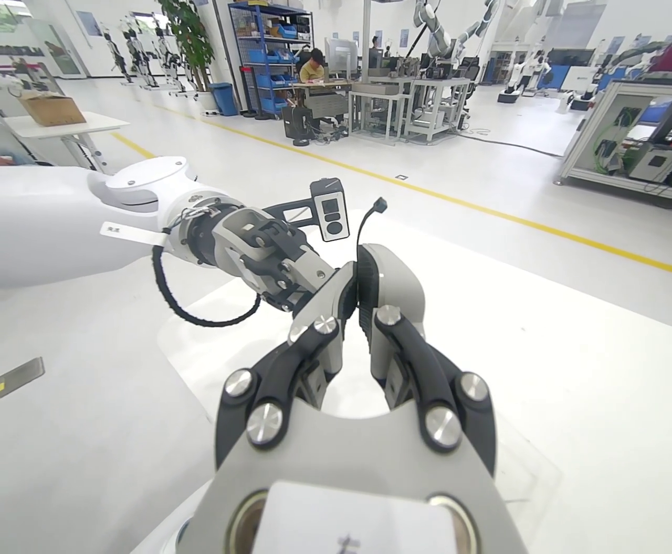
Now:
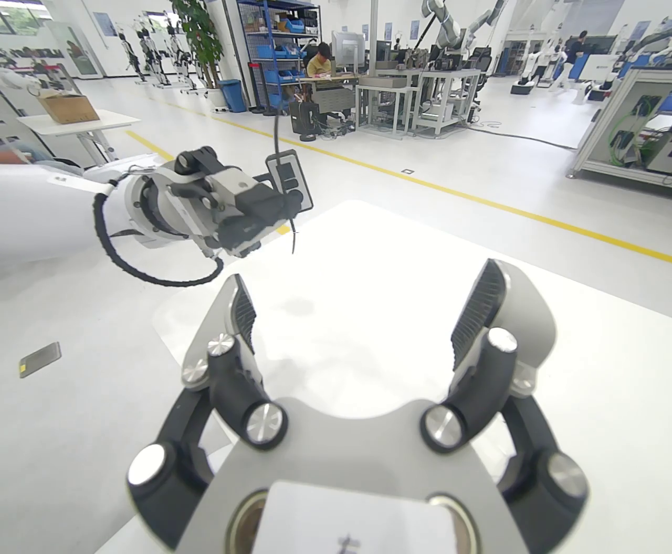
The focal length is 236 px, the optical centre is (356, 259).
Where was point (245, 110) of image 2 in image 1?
[236, 114]
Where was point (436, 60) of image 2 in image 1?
[427, 69]
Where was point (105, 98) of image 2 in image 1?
[89, 99]
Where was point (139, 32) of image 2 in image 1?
[126, 33]
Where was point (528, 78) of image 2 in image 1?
[514, 88]
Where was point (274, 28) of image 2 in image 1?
[267, 33]
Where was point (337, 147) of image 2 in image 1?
[331, 152]
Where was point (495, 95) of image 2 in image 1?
[483, 103]
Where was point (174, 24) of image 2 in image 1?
[163, 26]
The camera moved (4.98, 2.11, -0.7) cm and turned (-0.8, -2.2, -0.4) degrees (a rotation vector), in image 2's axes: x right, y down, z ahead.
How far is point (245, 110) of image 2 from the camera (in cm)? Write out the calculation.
Same point in image 1: (236, 114)
Lens distortion: small
Without the rotation = (236, 114) rotated by (0.8, 2.2, 0.4) degrees = (247, 111)
Disparity in x = 247 - 245 = 2 px, too small to triangulate
Depth by eye ≈ 480.8 cm
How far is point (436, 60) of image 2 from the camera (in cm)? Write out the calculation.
Same point in image 1: (427, 69)
Lens distortion: small
Without the rotation = (427, 69) rotated by (0.8, 2.2, 0.4) degrees = (439, 62)
Disparity in x = 439 - 436 = 3 px, too small to triangulate
Depth by eye ≈ 330.1 cm
